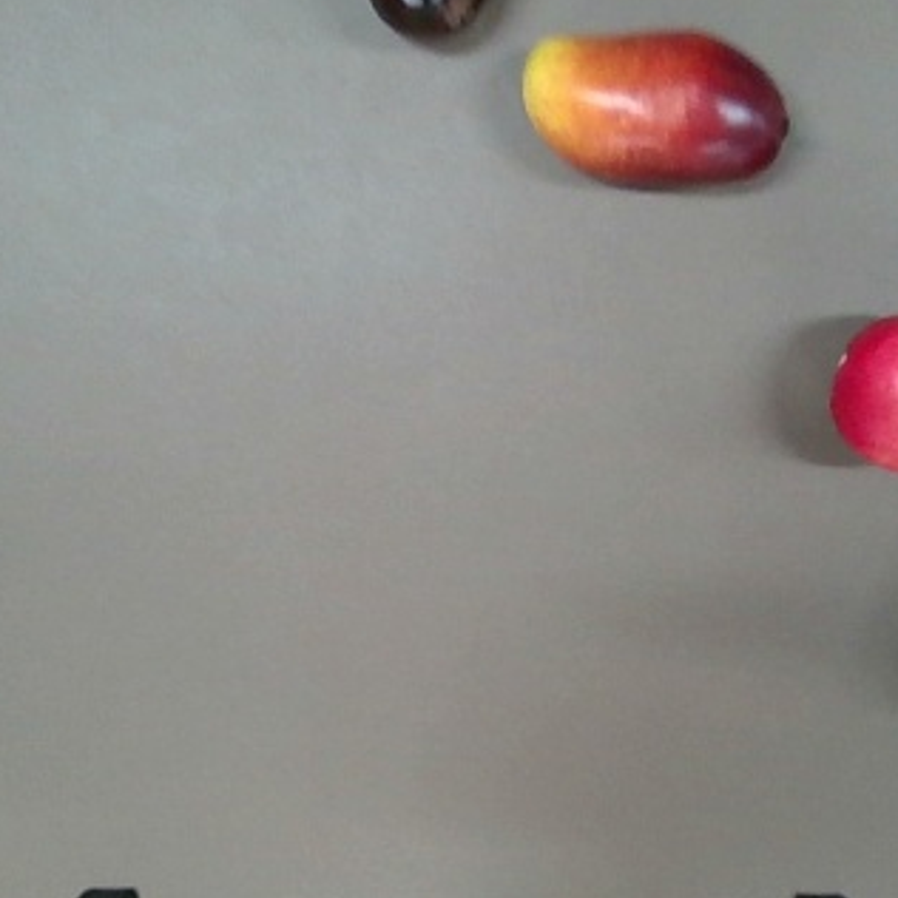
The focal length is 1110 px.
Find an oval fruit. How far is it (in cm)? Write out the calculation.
Position in the image: (655, 109)
Endpoints: (527, 109), (785, 109)
Apparent size = 785 - 527 = 258 px
Physical size ~ 11.6 cm
Depth = focal length * physical size / apparent size = 1110 * 11.6 / 258 = 49.9 cm
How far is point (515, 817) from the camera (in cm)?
62.5
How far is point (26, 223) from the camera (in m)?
0.555
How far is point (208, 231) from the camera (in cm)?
55.3
